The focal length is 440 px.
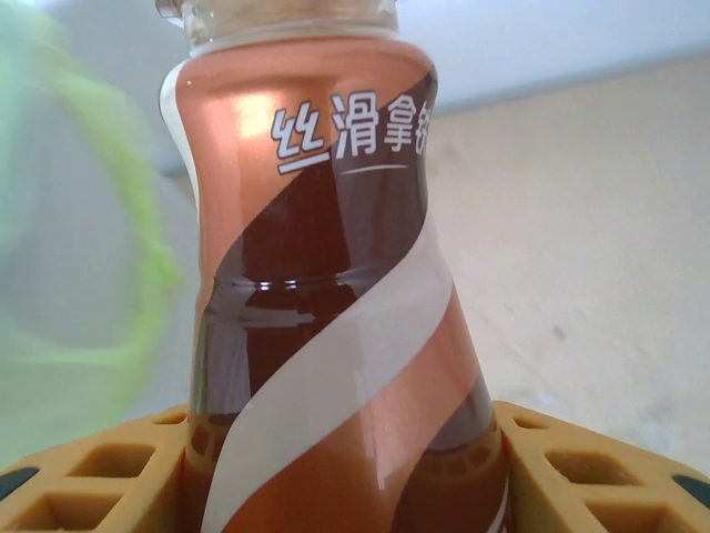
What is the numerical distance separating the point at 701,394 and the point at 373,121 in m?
0.38

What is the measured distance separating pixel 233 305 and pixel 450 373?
0.03 meters

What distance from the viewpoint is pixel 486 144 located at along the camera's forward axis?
44.8 cm

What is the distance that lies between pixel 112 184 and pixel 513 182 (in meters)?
0.41

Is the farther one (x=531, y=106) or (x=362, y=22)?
(x=531, y=106)

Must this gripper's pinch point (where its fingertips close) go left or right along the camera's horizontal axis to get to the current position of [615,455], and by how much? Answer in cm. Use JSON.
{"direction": "right", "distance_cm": 3.9}

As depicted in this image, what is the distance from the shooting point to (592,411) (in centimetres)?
34.0

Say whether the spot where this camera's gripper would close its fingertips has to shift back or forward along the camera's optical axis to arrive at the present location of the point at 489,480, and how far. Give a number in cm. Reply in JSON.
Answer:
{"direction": "back", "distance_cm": 3.3}

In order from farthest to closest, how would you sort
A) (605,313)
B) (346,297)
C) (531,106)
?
1. (531,106)
2. (605,313)
3. (346,297)

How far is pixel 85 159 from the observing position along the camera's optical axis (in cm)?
42.9

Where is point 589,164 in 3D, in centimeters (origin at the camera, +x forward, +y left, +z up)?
(40.8, -22.3, 9.3)

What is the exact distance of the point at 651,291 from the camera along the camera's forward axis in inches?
14.04

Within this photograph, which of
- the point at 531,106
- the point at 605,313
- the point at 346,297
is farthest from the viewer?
the point at 531,106

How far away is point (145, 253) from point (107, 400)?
168 millimetres

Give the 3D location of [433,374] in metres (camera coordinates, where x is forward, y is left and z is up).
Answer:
(0.062, -0.012, -0.016)

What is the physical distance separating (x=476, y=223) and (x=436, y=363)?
0.38 metres

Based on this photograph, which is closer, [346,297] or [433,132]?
[346,297]

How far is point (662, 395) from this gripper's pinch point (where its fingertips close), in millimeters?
341

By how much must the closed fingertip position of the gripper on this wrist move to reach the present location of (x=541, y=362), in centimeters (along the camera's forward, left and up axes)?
(26.9, -15.7, -4.8)

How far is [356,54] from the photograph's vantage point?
0.06 m

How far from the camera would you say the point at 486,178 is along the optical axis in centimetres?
43.5

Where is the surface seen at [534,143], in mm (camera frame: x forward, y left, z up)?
(433, -181, 119)

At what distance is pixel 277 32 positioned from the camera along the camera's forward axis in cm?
6.4

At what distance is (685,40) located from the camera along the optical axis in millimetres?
405

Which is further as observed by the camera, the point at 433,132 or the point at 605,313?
the point at 433,132

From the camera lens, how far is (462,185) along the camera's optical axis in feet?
1.45
